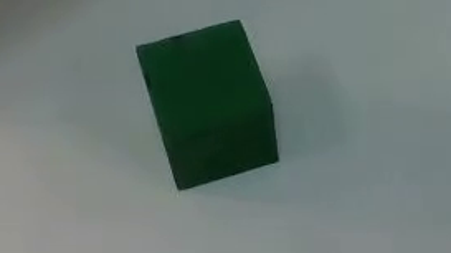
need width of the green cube about 4.7 cm
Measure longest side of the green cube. about 6.6 cm
